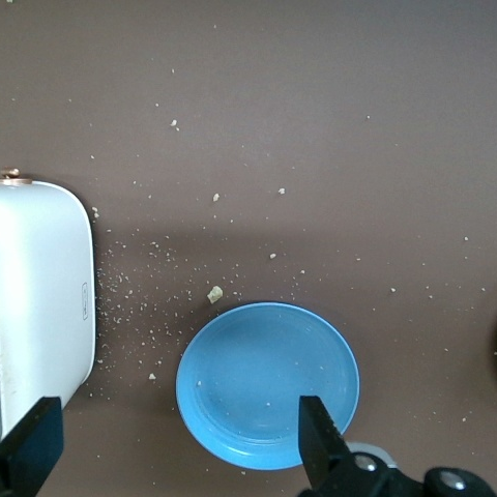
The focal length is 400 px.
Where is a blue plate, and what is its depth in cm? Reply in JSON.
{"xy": [266, 383], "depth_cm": 45.1}
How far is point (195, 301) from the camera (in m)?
0.441
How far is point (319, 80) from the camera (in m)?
0.395
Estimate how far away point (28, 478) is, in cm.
12.1
